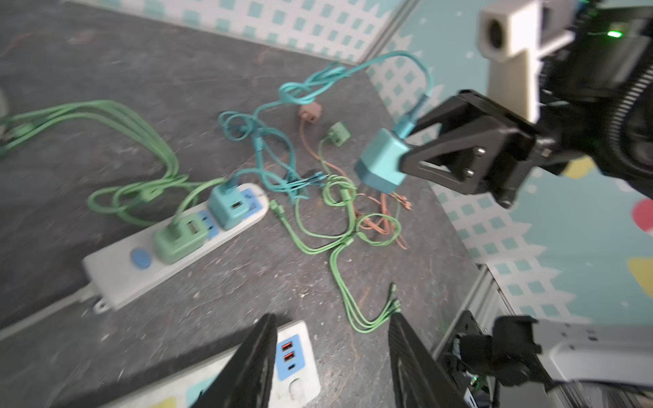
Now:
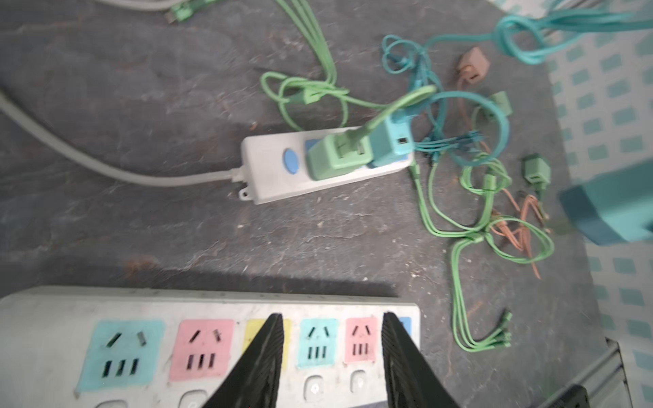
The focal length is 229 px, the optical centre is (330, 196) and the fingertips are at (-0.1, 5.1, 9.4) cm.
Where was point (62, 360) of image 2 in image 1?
out of view
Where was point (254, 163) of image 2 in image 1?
[99, 277]
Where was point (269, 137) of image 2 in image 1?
[110, 247]
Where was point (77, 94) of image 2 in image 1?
out of view
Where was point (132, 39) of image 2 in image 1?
out of view
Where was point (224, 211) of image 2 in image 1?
[81, 331]
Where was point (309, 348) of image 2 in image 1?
out of view
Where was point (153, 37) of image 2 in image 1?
out of view
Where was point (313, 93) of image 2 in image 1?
[152, 191]
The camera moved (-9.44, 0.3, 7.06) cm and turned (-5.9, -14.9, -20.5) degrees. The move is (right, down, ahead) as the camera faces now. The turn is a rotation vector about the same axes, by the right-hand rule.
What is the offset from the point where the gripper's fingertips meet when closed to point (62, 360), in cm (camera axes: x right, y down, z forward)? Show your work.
Same point in image 1: out of view, so can't triangulate
Depth by eye ≈ 12.3 cm
Right of the camera ≈ -14.5 cm
Down from the camera ≈ 8.2 cm
Offset = (right, down, depth) − fingertips = (-14.5, 8.2, 12.3) − (-0.1, 5.1, 9.4) = (-14.4, 3.1, 2.9) cm
Between the fingers? no
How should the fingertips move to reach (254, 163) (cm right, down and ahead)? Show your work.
Same point in image 1: (99, 277)
Lens distortion: small
Corrected for the turn = (99, 277) rotated by (5.9, 14.9, 20.5) degrees = (191, 180)
Disparity in x = 191 − 254 = -63 px
Pixels from centre = 191 − 330 = -139 px
Depth = (focal length × move right − pixels from centre × move ahead) ÷ disparity = (229 × (-9.44) − (-139) × 7.06) ÷ (-63) = (-2161.76 − (-981.34)) ÷ (-63) = -1180.42 ÷ (-63) = 18.7 cm
Right of the camera = (x − centre x) × depth ÷ focal length = (254 − 330) × 18.7 ÷ 229 = -6.2 cm
Down from the camera = (y − centre y) × depth ÷ focal length = (163 − 196) × 18.7 ÷ 229 = -2.7 cm
Offset = (right, down, depth) − fingertips = (-6.2, -2.7, 18.7) − (-0.1, 5.1, 9.4) = (-6.1, -7.8, 9.3) cm
Between the fingers? no
